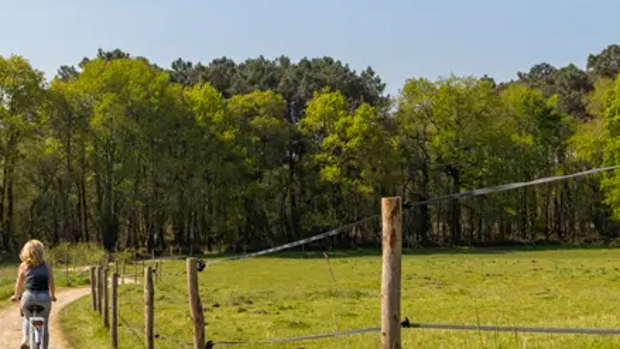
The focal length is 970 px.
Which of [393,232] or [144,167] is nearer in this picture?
[393,232]

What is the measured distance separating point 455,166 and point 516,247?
789 cm

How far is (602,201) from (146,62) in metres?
37.1

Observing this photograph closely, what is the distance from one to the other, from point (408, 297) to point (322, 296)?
3.12 metres

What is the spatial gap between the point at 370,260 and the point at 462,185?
20.3 m

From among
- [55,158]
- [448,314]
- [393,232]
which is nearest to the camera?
[393,232]

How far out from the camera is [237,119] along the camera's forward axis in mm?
76496

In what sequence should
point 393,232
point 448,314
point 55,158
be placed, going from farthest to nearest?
point 55,158, point 448,314, point 393,232

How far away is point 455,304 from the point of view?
29.9 metres

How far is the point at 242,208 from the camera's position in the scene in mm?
76069

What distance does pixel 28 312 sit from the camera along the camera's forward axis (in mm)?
13401

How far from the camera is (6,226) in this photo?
71456 mm

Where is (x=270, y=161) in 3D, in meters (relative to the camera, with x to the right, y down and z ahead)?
(-3.27, -1.03, 78.73)

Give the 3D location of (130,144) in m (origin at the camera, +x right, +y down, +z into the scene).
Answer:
(-13.27, -2.19, 70.91)

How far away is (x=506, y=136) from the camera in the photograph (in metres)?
79.0

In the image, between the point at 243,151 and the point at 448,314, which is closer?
the point at 448,314

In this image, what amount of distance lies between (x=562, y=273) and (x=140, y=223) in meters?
38.6

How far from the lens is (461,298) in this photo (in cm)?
3227

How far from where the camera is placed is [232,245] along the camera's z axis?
258 feet

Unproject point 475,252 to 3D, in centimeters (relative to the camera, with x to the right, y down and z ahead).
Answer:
(1177, 560, 7199)

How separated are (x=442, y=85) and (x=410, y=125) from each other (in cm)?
409

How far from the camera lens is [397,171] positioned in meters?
75.9
